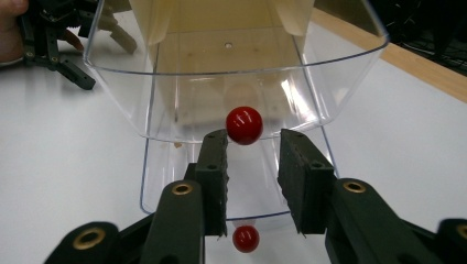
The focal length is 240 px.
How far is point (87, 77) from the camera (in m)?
0.296
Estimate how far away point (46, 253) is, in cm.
17.7
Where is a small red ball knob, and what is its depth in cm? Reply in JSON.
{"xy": [246, 238], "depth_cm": 14.5}
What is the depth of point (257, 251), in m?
0.175
